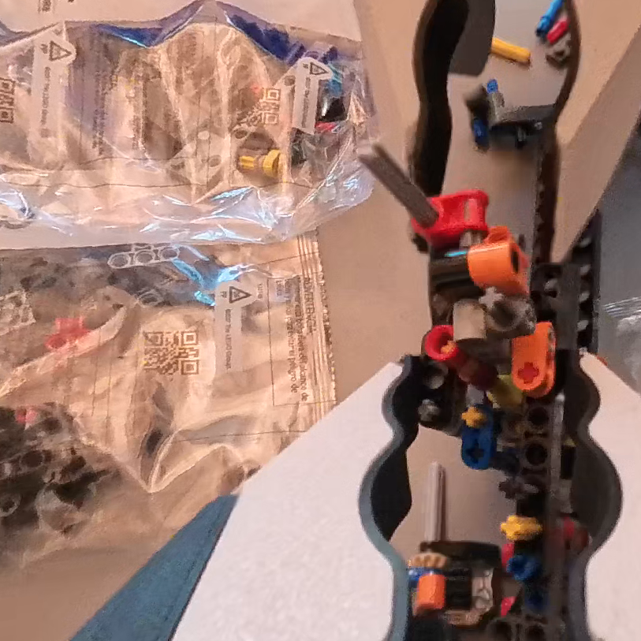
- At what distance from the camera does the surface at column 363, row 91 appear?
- 11.0 inches.
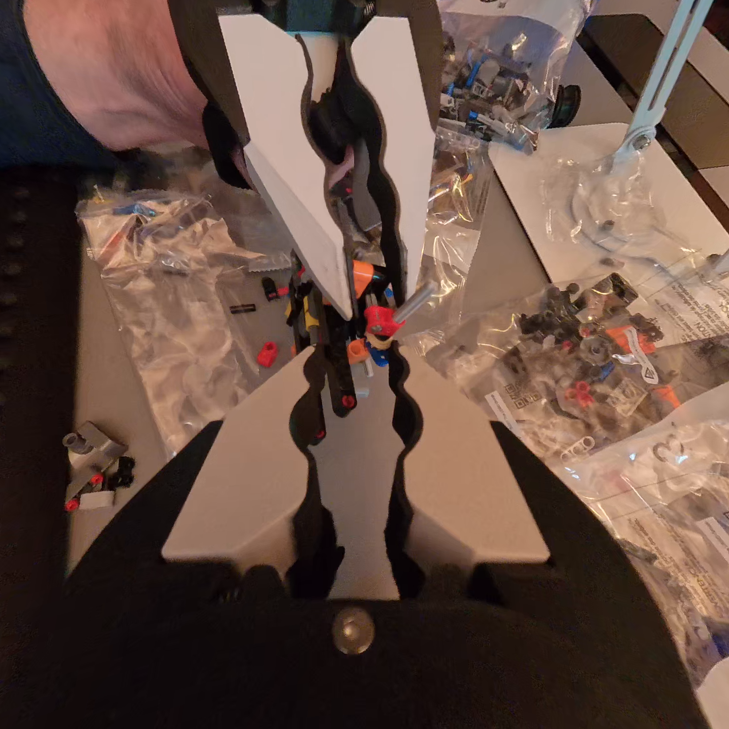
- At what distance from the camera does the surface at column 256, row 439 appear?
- 3.4 inches.
